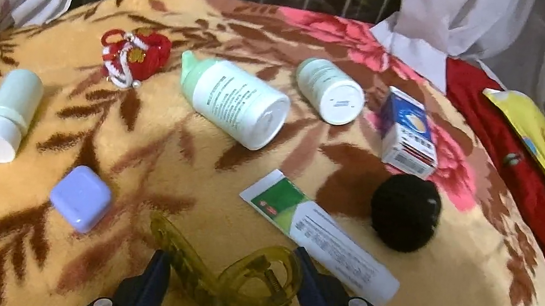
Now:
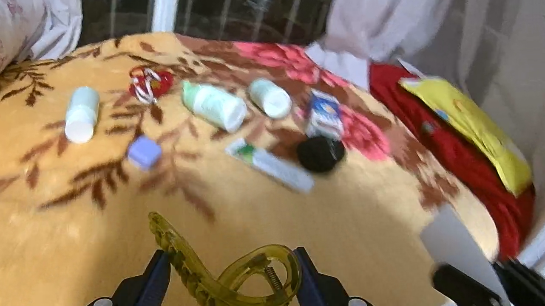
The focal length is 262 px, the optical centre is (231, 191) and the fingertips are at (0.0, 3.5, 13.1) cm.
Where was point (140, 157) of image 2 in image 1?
[65, 211]
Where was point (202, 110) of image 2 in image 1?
[208, 104]
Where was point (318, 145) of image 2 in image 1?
[413, 201]
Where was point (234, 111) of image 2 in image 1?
[265, 109]
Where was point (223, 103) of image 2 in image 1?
[247, 94]
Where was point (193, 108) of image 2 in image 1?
[192, 101]
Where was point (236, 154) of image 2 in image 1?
[261, 206]
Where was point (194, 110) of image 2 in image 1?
[194, 105]
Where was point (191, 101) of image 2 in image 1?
[189, 87]
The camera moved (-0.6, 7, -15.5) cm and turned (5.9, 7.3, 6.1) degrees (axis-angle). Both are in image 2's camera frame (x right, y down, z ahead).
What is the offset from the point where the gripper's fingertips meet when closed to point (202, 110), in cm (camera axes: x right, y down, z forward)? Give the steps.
Same point in image 1: (208, 104)
Lens distortion: small
Without the rotation = (208, 104) rotated by (-5.9, -7.3, -6.1) degrees = (167, 136)
Parallax in x = 167 − 202 = -35 px
Pixels from centre = 167 − 231 = -64 px
Depth = (focal length × move right − pixels from centre × move ahead) ÷ parallax = (262 × (-0.6) − (-64) × (-15.5)) ÷ (-35) = (-157.2 − 992) ÷ (-35) = -1149.2 ÷ (-35) = 32.8 cm
Right of the camera ≈ -3.7 cm
Down from the camera ≈ -10.7 cm
From the fingertips = (right, down, depth) − fingertips = (-3.7, -10.7, 32.8) − (0.0, 3.5, 13.1) = (-3.7, -14.2, 19.7) cm
Is that point where the fingertips would close? no
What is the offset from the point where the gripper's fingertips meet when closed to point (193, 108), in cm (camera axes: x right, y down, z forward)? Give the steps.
Same point in image 1: (192, 101)
Lens distortion: small
Without the rotation = (192, 101) rotated by (-5.9, -7.3, -6.1) degrees = (151, 134)
Parallax in x = 151 − 193 = -42 px
Pixels from centre = 151 − 231 = -80 px
Depth = (focal length × move right − pixels from centre × move ahead) ÷ parallax = (262 × (-0.6) − (-80) × (-15.5)) ÷ (-42) = (-157.2 − 1240) ÷ (-42) = -1397.2 ÷ (-42) = 33.3 cm
Right of the camera ≈ -5.1 cm
Down from the camera ≈ -11.0 cm
From the fingertips = (right, down, depth) − fingertips = (-5.1, -11.0, 33.3) − (0.0, 3.5, 13.1) = (-5.1, -14.5, 20.2) cm
Is that point where the fingertips would close? no
